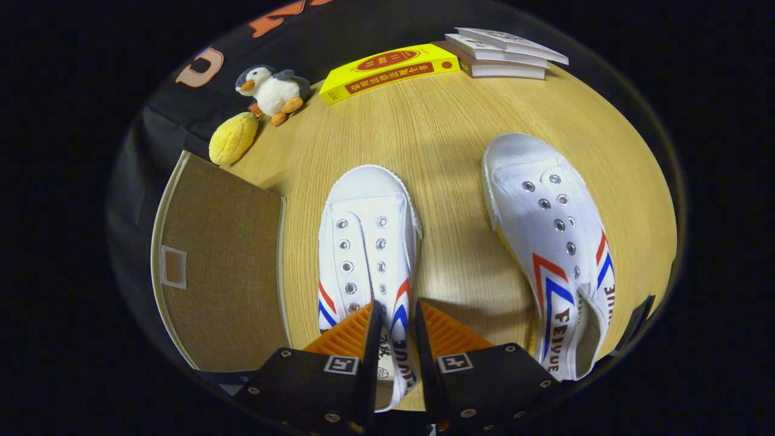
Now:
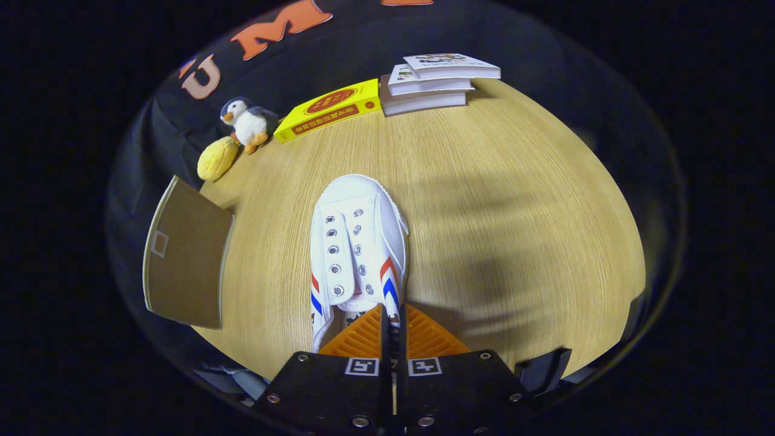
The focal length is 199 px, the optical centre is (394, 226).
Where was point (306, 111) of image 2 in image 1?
[358, 69]
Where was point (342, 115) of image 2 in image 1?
[413, 73]
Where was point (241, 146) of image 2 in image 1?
[263, 119]
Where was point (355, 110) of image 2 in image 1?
[429, 68]
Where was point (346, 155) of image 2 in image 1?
[452, 114]
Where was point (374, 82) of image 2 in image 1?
[431, 45]
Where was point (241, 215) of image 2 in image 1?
[294, 195]
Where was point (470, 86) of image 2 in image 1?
[547, 65]
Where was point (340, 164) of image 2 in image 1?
[451, 123]
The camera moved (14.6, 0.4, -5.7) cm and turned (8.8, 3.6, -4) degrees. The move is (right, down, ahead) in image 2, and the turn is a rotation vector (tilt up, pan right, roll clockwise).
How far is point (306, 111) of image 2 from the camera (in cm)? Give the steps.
Same point in image 1: (358, 69)
Lens distortion: too large to triangulate
Depth ≈ 36.7 cm
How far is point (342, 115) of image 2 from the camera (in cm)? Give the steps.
Same point in image 1: (413, 73)
Lens distortion: too large to triangulate
Depth ≈ 34.9 cm
